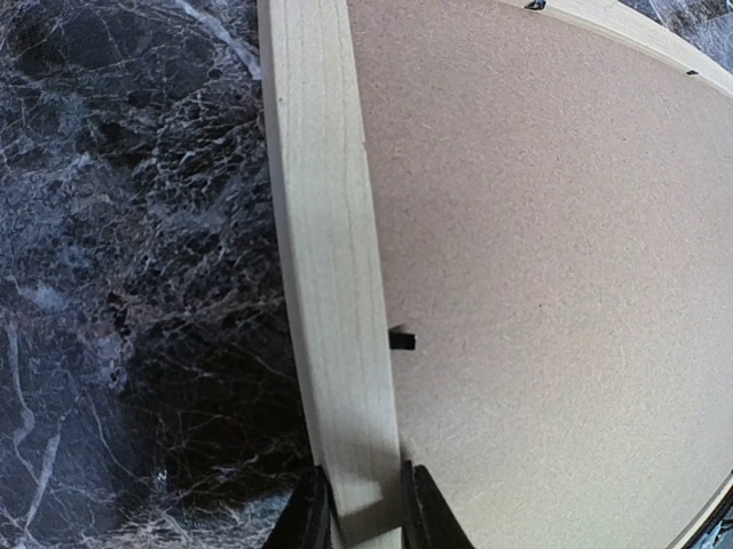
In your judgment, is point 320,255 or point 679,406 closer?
point 320,255

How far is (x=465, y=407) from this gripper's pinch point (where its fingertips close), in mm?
36

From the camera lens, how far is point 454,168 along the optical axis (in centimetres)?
10.5

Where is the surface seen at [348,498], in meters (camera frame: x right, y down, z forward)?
(-0.002, 0.053, 0.084)

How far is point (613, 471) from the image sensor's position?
13.1 centimetres

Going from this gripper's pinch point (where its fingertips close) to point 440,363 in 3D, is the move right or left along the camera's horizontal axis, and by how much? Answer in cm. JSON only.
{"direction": "right", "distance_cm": 2.0}

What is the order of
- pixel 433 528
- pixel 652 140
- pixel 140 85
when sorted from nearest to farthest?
pixel 433 528, pixel 140 85, pixel 652 140

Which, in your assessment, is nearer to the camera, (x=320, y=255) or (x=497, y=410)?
(x=320, y=255)

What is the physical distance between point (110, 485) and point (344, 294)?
91 mm

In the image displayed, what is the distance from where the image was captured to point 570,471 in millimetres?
122

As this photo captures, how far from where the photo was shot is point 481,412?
10.8 cm

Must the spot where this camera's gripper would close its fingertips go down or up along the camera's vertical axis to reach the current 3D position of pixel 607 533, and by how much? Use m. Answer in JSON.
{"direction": "down", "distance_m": 0.071}

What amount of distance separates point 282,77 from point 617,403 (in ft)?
0.53

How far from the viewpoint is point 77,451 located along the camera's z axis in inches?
3.36

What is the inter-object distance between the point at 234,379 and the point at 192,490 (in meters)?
0.04

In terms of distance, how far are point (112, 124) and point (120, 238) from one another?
31 millimetres

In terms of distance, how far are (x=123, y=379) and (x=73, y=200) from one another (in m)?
0.05

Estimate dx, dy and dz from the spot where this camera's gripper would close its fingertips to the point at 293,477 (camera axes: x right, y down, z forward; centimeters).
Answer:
(-2.1, 0.6, 1.4)

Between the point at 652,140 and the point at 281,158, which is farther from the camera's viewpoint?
the point at 652,140

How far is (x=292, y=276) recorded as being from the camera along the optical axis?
0.267 ft

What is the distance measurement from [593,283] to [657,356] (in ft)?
0.21

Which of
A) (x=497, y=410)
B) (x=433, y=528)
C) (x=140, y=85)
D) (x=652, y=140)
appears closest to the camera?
(x=433, y=528)

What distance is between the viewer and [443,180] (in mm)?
104

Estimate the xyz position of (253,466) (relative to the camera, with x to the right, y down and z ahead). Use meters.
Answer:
(-0.030, 0.055, 0.102)

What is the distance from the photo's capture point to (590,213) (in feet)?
0.40

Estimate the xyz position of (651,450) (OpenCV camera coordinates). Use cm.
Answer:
(14.2, 8.4, 13.9)

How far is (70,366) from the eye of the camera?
85mm
